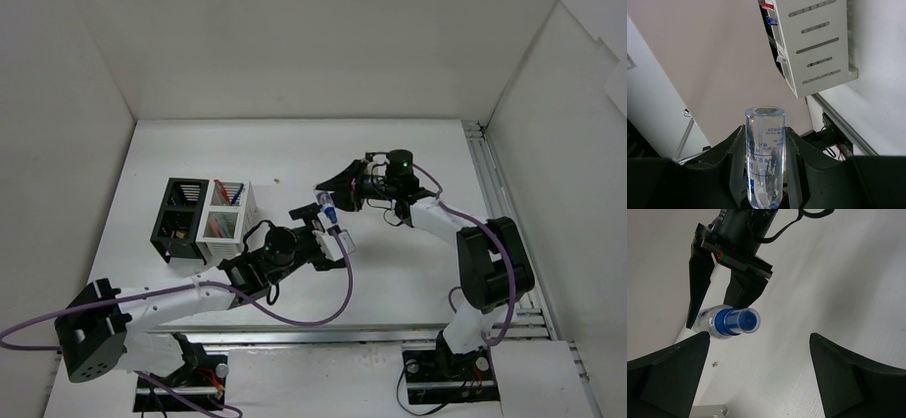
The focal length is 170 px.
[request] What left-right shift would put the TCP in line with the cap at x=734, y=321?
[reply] Left 1.7cm.
